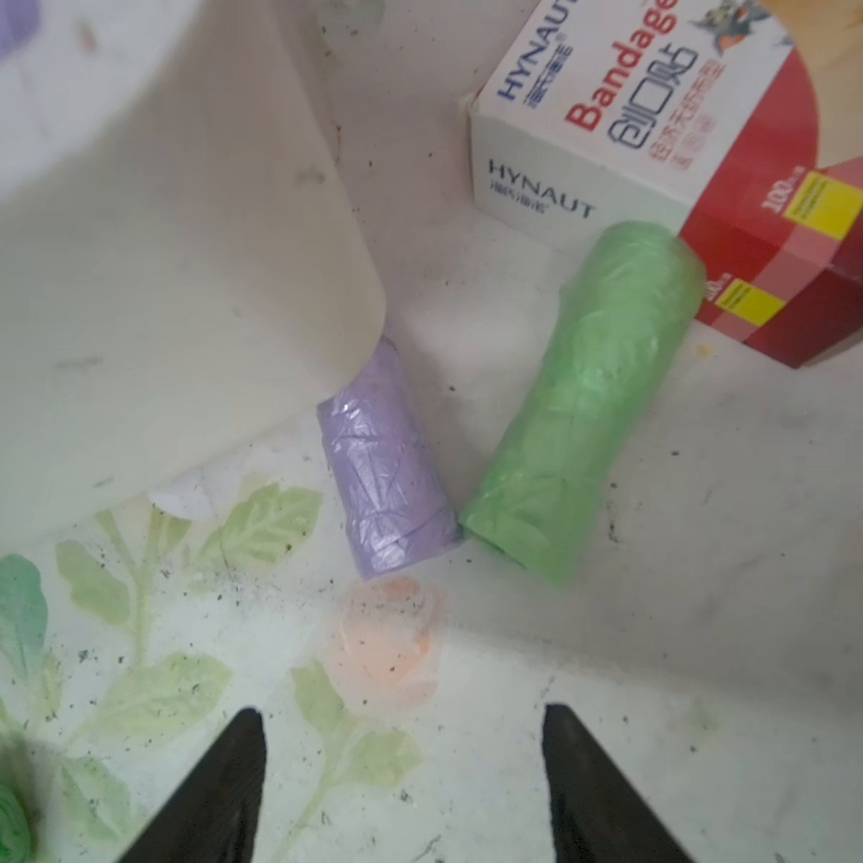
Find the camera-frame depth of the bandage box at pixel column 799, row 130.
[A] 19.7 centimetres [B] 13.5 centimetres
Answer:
B
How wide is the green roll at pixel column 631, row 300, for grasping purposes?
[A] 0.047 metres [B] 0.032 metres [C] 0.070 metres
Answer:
B
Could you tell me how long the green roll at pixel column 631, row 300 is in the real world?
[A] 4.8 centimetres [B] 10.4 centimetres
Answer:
B
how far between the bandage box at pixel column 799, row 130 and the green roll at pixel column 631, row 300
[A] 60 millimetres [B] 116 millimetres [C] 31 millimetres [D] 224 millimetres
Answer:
A
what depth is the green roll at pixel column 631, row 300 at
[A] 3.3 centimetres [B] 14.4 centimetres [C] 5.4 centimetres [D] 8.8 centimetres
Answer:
B
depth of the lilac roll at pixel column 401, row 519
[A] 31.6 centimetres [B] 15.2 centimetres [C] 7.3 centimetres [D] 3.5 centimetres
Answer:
B
